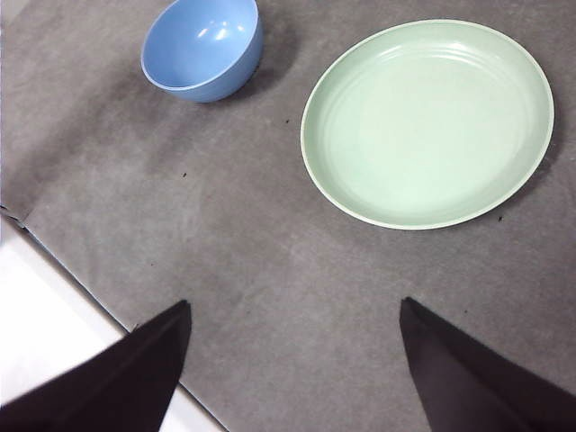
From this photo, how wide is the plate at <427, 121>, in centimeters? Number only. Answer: 19.9
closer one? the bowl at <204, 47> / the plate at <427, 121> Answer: plate
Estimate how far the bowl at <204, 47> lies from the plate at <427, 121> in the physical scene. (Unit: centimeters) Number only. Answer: 28.0
